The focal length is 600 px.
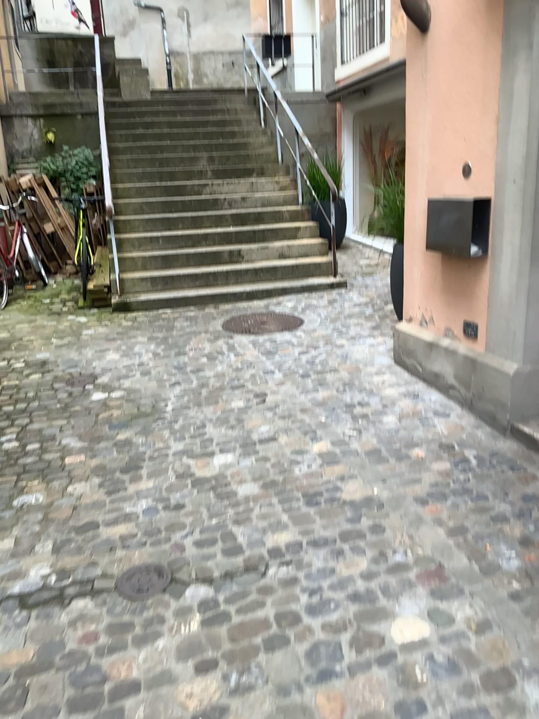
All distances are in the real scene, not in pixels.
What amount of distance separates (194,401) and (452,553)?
6.09 ft

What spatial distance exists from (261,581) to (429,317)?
2.06m

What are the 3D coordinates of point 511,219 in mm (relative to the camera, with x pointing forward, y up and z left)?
(2811, 623, -1141)

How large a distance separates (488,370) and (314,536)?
4.41 ft

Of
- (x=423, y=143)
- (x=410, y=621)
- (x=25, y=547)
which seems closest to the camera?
(x=410, y=621)

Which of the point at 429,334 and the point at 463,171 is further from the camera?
the point at 429,334

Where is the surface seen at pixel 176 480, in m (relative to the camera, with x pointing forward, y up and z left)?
(2.76, -0.59, 0.42)

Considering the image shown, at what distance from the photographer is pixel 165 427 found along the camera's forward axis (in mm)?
3289

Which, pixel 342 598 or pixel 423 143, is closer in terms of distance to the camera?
pixel 342 598

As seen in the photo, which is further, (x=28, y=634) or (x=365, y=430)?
(x=365, y=430)

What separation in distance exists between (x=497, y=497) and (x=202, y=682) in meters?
1.45

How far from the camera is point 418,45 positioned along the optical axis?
11.0 ft

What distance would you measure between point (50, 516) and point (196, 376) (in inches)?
63.7

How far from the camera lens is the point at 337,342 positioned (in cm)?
453

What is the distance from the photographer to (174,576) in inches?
84.5

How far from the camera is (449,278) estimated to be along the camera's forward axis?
3.35 meters

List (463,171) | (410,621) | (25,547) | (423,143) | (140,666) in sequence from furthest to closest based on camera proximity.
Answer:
(423,143) → (463,171) → (25,547) → (410,621) → (140,666)

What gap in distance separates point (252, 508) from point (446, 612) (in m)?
0.89

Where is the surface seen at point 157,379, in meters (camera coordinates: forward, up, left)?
(3.99, -0.18, 0.74)

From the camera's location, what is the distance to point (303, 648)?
1812 mm

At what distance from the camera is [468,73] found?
2.96 m

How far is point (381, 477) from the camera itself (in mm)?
2699

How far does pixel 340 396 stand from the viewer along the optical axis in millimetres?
3568
